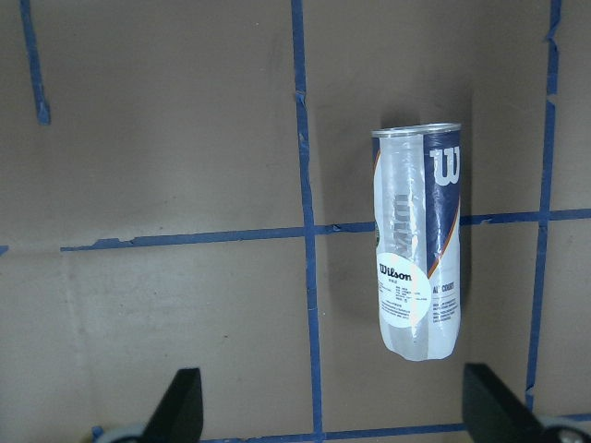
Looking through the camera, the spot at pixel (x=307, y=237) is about 429 mm away.
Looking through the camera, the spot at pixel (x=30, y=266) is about 430 mm away.
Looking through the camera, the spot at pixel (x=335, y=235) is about 429 mm away.
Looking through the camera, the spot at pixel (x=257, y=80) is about 396 mm away.
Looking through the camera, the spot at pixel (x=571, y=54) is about 396 mm away.
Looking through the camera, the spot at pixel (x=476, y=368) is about 139 mm away.
